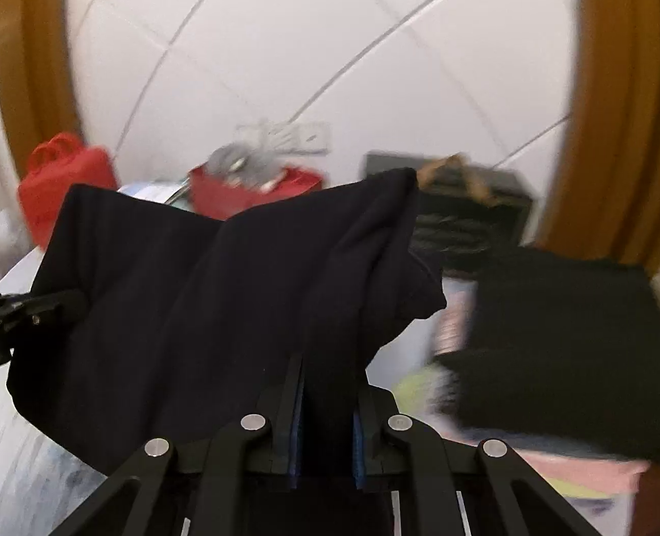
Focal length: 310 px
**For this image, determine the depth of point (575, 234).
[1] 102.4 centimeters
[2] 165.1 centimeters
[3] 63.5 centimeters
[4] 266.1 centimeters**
[3] 63.5 centimeters

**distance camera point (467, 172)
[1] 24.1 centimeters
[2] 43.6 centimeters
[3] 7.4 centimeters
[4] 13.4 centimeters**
[2] 43.6 centimeters

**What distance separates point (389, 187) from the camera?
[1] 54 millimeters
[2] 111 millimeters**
[2] 111 millimeters

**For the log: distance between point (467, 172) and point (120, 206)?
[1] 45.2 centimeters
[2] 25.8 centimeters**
[1] 45.2 centimeters

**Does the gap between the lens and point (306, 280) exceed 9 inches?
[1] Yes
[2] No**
[2] No

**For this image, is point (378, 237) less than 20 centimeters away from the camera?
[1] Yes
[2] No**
[1] Yes

